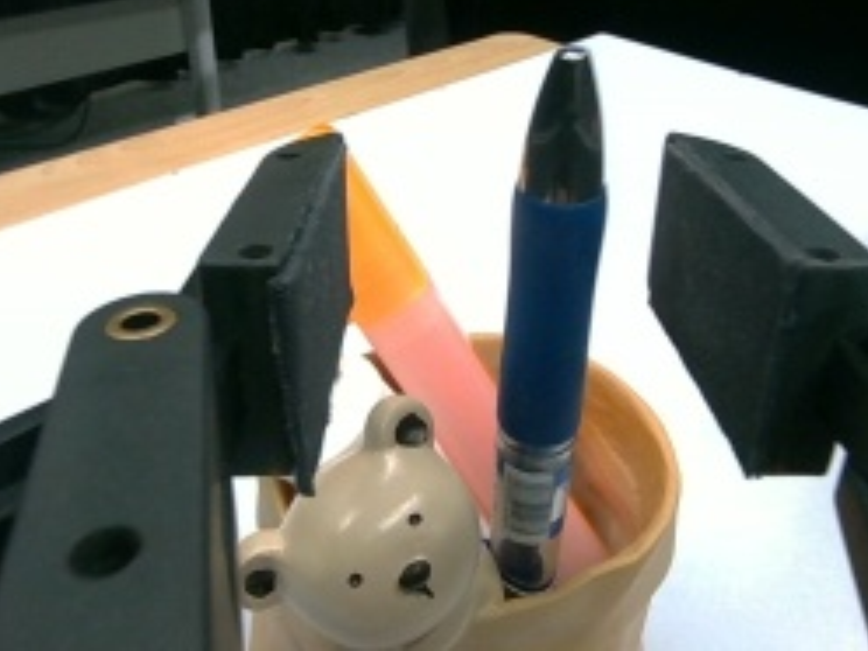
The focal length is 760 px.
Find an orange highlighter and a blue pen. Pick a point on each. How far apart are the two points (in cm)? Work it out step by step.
Orange highlighter: at (400, 313), depth ≈ 14.0 cm
Blue pen: at (558, 218), depth ≈ 8.6 cm
Offset across the image ≈ 2.7 cm
Depth offset = 14.0 - 8.6 = 5.4 cm
Distance = √(offset across the image² + depth offset²) = √(2.7² + 5.4²) = 6.0 cm
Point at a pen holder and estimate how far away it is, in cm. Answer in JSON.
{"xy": [589, 610], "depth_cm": 12.3}
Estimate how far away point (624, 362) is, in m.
0.286
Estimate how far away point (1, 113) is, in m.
1.969
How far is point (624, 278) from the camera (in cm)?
33.3
